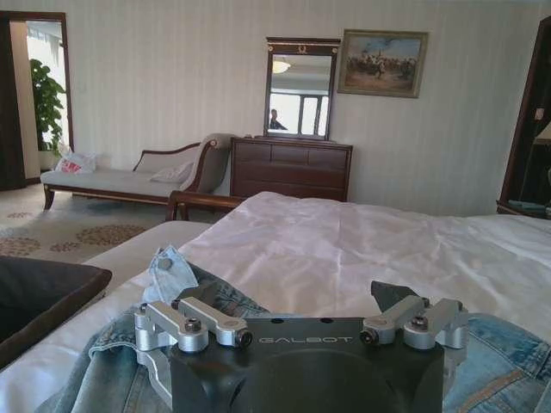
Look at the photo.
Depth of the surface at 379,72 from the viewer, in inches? I'd say 130.2 in.
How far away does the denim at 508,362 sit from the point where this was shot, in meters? That's 0.427 m.
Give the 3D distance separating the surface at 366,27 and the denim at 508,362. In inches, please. Just about 137.2 in.
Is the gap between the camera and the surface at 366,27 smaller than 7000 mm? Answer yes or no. yes
